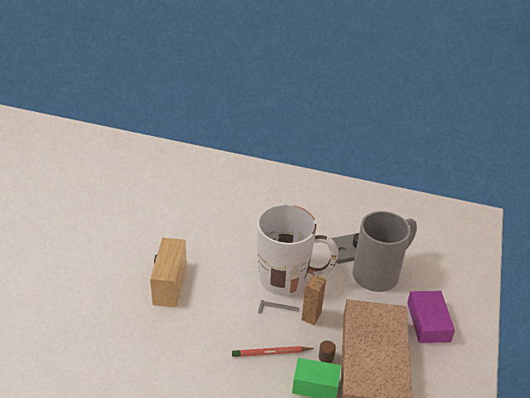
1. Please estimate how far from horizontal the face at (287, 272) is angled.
86 degrees
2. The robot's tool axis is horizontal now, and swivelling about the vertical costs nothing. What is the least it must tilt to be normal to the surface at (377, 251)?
0 degrees
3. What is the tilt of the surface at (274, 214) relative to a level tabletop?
89 degrees
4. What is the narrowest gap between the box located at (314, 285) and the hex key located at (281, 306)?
1.0 cm
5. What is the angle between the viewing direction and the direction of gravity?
50 degrees
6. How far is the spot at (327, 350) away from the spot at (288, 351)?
5.1 cm
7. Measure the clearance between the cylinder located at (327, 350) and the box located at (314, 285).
4.2 cm
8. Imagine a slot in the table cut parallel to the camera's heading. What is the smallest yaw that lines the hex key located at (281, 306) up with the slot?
81 degrees
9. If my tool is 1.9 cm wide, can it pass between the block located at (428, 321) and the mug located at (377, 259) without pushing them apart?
Yes
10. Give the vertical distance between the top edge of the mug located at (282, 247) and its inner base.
10.2 cm
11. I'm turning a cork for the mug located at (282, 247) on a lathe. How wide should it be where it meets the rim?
7.4 cm
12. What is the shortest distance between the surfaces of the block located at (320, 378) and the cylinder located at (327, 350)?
2.0 cm
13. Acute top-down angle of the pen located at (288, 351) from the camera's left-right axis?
6 degrees
